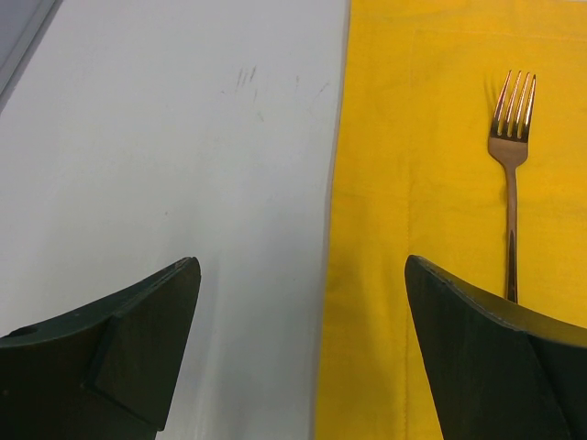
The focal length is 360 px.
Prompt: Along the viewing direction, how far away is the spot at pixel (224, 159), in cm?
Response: The camera is 22.5 centimetres from the spot at pixel (224, 159).

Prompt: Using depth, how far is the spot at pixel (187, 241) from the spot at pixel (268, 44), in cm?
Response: Around 16.2 centimetres.

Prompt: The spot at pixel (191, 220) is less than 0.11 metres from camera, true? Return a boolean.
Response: False

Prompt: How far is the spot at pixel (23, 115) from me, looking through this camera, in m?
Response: Depth: 0.245 metres.

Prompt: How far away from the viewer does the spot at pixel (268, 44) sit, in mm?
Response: Estimated at 266 millimetres.

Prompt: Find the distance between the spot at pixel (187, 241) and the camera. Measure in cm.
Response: Looks like 20.3 centimetres.

